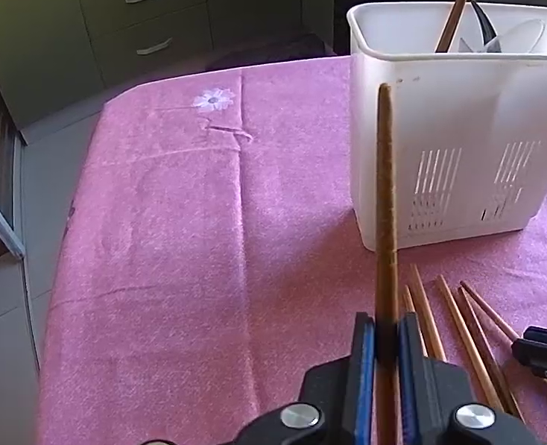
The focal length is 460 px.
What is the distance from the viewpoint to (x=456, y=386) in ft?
0.292

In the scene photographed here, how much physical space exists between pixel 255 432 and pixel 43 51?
174.3cm

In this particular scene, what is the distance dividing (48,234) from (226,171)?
3.929 feet

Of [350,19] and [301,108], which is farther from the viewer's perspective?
[301,108]

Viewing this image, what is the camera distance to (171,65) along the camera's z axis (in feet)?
5.728

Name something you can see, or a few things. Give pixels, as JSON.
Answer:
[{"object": "dark wooden chopstick", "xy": [386, 205]}]

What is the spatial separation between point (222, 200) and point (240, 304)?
0.096m

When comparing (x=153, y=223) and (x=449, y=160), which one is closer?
(x=449, y=160)

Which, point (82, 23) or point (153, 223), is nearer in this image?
point (153, 223)

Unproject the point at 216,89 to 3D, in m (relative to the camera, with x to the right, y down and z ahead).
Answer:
(-0.064, -0.137, 0.466)

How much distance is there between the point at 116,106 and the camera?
18.48 inches

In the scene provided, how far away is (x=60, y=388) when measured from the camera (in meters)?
0.270

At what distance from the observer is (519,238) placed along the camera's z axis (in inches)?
11.88

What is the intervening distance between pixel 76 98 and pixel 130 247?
1559mm

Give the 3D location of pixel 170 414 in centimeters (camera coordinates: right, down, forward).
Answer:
(-6.7, 11.3, 25.4)

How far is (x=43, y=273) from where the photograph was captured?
1.256 metres

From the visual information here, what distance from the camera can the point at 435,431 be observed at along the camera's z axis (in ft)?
0.249

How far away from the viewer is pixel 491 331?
260mm
